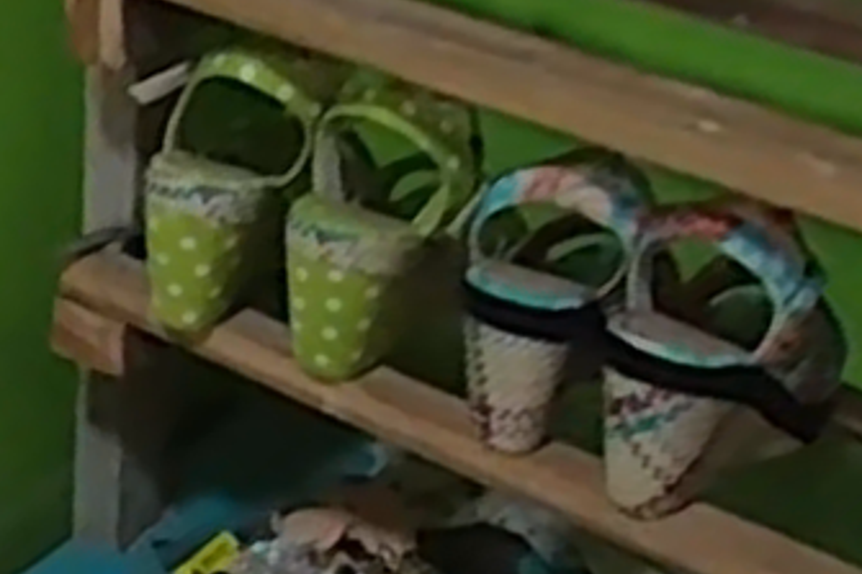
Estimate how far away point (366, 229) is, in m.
0.842
